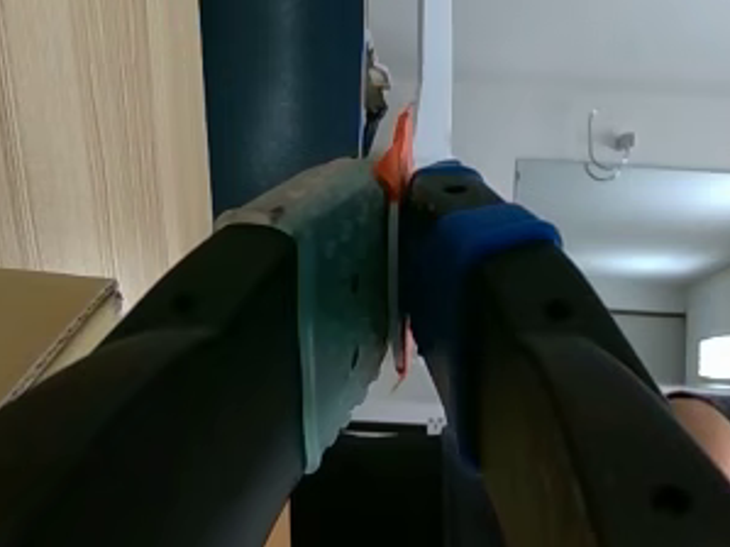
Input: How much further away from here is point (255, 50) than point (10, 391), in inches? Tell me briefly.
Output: The range offset of point (255, 50) beyond point (10, 391) is 16.4 inches.
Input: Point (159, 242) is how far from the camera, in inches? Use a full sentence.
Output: From the look of it, point (159, 242) is 19.9 inches from the camera.
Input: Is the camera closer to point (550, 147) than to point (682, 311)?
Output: Yep.
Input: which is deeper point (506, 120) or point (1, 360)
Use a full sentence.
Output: Ranking point (506, 120) and point (1, 360) by depth, the farther comes out as point (506, 120).
